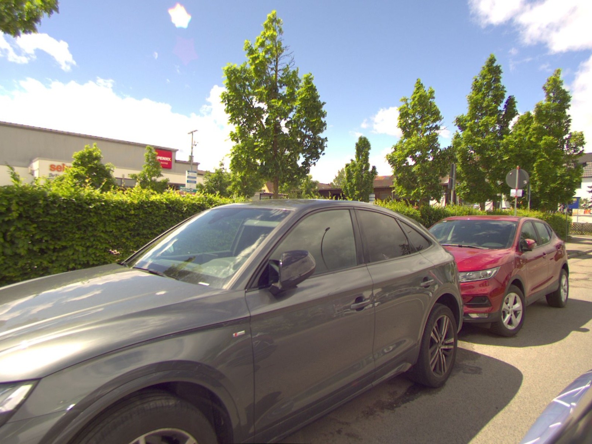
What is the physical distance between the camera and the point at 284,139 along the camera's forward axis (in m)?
8.12

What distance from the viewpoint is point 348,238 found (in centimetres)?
289

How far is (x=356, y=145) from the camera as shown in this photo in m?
42.7

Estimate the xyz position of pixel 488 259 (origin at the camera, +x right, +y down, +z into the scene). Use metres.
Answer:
(2.49, 0.46, 4.97)

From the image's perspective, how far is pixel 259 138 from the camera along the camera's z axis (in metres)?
8.41

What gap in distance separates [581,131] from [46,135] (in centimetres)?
4273

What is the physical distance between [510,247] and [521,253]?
16 cm

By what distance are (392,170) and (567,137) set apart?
1711 centimetres

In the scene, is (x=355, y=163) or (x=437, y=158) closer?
(x=437, y=158)

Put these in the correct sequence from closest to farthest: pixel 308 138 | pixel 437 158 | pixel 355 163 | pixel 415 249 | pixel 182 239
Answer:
pixel 182 239, pixel 415 249, pixel 308 138, pixel 437 158, pixel 355 163

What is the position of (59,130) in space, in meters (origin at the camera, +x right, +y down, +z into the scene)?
(-23.28, -8.68, 34.41)

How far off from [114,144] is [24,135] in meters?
8.14

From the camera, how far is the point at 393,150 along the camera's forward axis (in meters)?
14.6

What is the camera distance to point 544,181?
2397cm

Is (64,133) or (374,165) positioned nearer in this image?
(64,133)

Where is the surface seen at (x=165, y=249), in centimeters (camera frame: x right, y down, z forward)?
(-109, 22, 300)

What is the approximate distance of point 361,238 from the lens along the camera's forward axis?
2821 millimetres

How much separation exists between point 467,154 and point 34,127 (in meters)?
36.5

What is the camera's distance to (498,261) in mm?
4929

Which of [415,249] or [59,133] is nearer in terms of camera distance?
[415,249]

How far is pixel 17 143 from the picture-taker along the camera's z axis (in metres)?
32.3

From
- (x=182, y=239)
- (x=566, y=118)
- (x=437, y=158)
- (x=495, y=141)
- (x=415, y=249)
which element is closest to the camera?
(x=182, y=239)

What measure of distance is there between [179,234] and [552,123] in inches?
1091
